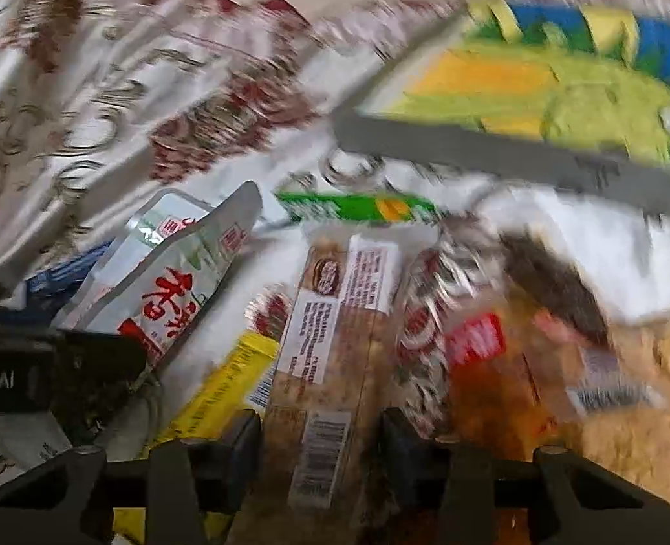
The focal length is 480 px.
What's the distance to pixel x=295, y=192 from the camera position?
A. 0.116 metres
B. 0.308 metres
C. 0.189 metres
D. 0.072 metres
B
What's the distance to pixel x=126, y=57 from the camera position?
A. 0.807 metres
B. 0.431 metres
B
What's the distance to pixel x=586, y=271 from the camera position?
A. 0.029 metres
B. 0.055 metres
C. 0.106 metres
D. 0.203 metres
D
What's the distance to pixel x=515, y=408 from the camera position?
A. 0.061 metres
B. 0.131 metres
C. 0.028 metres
B
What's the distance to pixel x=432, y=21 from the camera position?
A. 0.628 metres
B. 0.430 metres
B
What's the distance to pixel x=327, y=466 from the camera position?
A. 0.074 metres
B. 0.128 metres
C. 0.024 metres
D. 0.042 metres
B
